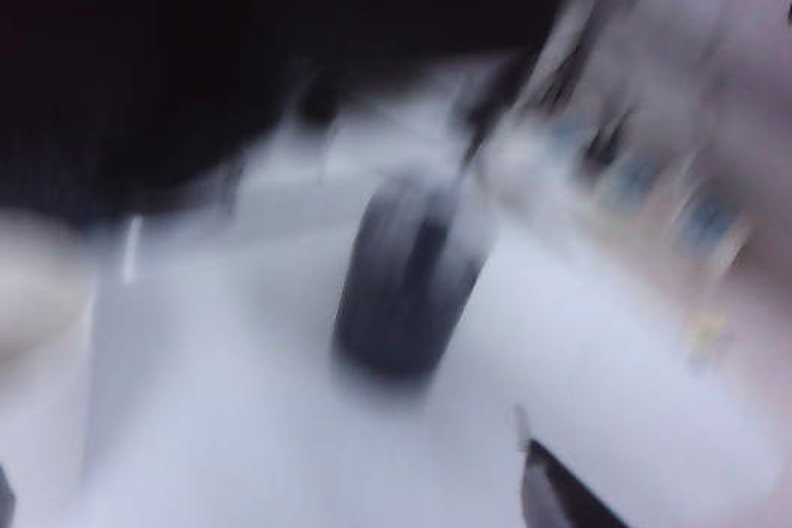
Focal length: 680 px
As pictured, are the gripper fingers to the right or the left of the black cup? left
Would going 10 centimetres forward take the gripper's fingertips beyond the black cup? Answer yes or no. no
